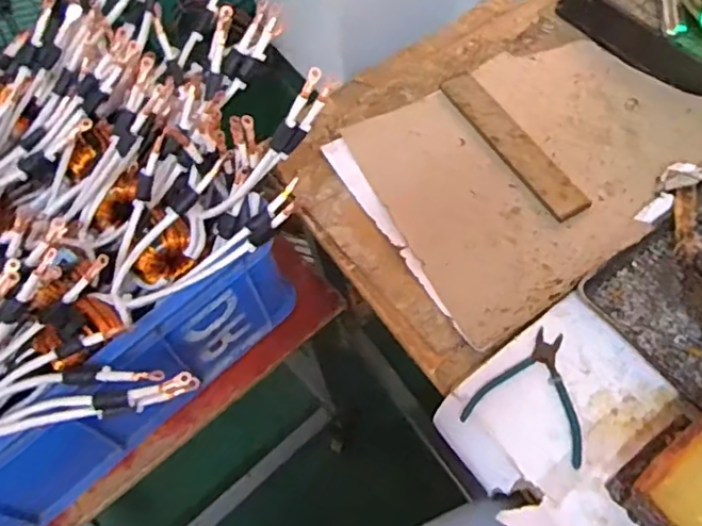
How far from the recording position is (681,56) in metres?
0.86

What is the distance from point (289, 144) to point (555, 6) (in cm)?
64.9

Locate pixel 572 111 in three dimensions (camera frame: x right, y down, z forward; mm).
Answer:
(334, -229, 893)

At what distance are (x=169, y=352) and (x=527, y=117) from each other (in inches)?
23.66

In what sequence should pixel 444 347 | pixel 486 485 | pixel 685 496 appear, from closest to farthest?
1. pixel 685 496
2. pixel 486 485
3. pixel 444 347

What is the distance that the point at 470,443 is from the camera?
0.66 meters

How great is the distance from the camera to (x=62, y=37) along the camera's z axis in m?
0.78

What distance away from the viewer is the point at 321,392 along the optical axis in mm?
1332

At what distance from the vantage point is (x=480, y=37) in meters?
0.98

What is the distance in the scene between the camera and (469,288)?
768 mm

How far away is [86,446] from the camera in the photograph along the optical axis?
2.514ft

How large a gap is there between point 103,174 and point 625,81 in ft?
2.45

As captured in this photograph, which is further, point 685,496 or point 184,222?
point 184,222

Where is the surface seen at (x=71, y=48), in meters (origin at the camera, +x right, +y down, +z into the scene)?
(-0.341, -0.264, 0.766)

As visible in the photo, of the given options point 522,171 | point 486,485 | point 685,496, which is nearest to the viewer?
point 685,496

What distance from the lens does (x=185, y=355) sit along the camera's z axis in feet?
2.49

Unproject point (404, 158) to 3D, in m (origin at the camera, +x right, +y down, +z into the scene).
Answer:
(0.080, -0.155, 0.891)

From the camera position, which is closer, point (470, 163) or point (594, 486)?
point (594, 486)

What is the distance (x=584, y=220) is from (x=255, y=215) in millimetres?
428

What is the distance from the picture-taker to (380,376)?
1.43m

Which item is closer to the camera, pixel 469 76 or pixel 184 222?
pixel 184 222

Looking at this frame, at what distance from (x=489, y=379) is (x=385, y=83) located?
51.5cm

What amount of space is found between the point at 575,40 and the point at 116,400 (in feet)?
2.77
